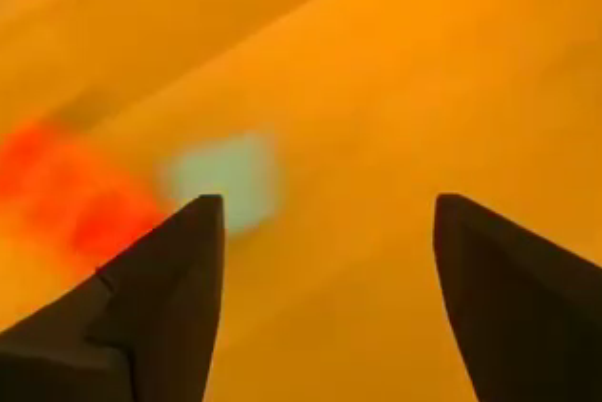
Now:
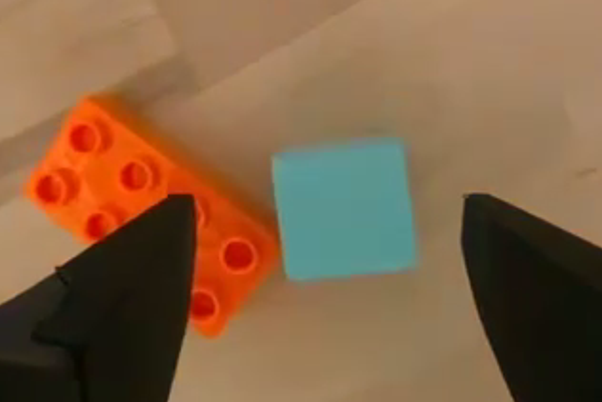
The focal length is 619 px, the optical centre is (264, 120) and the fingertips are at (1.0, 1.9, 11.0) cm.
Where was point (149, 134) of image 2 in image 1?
[72, 148]
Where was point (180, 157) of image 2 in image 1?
[96, 164]
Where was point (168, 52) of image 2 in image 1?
[81, 91]
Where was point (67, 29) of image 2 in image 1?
[1, 74]
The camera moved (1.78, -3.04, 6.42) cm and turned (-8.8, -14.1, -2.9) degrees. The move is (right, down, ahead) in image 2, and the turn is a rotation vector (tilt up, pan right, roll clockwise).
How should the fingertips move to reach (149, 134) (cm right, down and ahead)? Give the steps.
In image 1: (72, 148)
Lens distortion: small
Corrected for the turn = (72, 148) rotated by (8.8, 14.1, 2.9) degrees = (231, 47)
Shift in y = 47 - 134 = -87 px
Pixels from centre = 47 - 120 = -73 px
Depth = (focal length * move down - pixels from centre * move ahead) / shift = (619 * (-3.04) - (-73) * 6.42) / (-87) = (-1881.76 - (-468.66)) / (-87) = -1413.1 / (-87) = 16.2 cm
Right of the camera = (x - centre x) * depth / focal length = (149 - 264) * 16.2 / 619 = -3.0 cm
Down from the camera = (y - centre y) * depth / focal length = (134 - 120) * 16.2 / 619 = 0.4 cm
Offset = (right, down, depth) - fingertips = (-3.0, 0.4, 16.2) - (1.0, 1.9, 11.0) = (-4.0, -1.5, 5.2) cm
Would the fingertips close on that exact spot? no
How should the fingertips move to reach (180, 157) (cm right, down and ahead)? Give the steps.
In image 1: (96, 164)
Lens distortion: small
Corrected for the turn = (96, 164) rotated by (8.8, 14.1, 2.9) degrees = (253, 64)
Shift in y = 64 - 157 = -93 px
Pixels from centre = 64 - 120 = -56 px
Depth = (focal length * move down - pixels from centre * move ahead) / shift = (619 * (-3.04) - (-56) * 6.42) / (-93) = (-1881.76 - (-359.52)) / (-93) = -1522.24 / (-93) = 16.4 cm
Right of the camera = (x - centre x) * depth / focal length = (180 - 264) * 16.4 / 619 = -2.2 cm
Down from the camera = (y - centre y) * depth / focal length = (157 - 120) * 16.4 / 619 = 1.0 cm
Offset = (right, down, depth) - fingertips = (-2.2, 1.0, 16.4) - (1.0, 1.9, 11.0) = (-3.2, -0.9, 5.4) cm
Would the fingertips close on that exact spot? no
